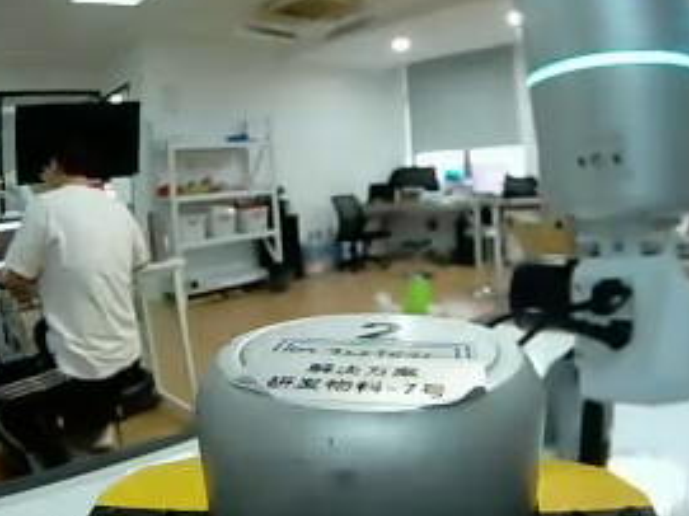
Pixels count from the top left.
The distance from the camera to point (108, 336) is 5 ft.
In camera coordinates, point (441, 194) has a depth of 19 ft.
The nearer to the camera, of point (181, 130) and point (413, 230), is point (181, 130).
